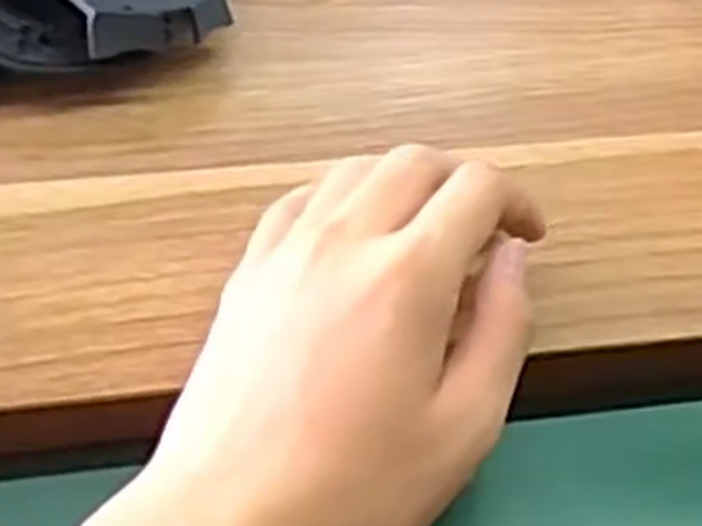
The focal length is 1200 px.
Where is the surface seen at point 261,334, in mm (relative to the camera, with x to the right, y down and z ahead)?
(-24, 19, 333)

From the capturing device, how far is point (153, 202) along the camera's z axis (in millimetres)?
416

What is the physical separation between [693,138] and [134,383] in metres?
0.22

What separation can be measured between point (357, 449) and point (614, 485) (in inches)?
4.19

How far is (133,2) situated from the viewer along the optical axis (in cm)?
44.2

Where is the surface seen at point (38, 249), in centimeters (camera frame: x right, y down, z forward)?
(-10.3, -0.5, 40.4)

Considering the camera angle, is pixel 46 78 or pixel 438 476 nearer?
pixel 438 476

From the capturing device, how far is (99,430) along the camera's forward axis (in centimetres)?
37.0

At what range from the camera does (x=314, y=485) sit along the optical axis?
0.31m

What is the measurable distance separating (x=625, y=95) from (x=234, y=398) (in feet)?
0.72

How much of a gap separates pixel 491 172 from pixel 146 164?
0.457 feet

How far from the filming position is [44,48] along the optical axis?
44.6 centimetres

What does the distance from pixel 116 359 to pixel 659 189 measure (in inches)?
7.76

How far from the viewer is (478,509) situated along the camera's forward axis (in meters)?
0.37

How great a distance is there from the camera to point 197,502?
306 mm

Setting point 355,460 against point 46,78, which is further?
point 46,78

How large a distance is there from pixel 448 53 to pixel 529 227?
12.9 cm

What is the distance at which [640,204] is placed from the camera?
420 mm

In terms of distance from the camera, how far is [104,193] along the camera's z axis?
41.9cm

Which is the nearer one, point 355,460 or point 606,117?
point 355,460

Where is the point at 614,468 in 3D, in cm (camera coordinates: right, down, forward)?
(8.3, 6.5, 38.2)
